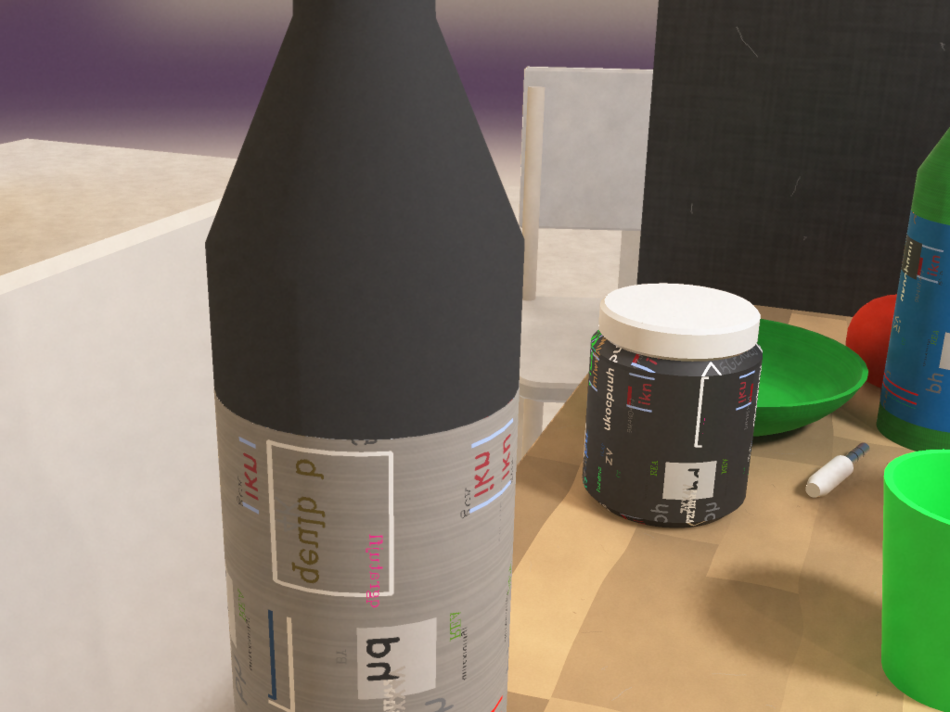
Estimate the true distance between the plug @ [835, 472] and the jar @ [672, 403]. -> 0.118 m.
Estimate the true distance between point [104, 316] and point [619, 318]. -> 0.245 m.
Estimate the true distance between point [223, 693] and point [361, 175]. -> 0.540 m.
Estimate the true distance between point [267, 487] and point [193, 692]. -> 0.455 m.
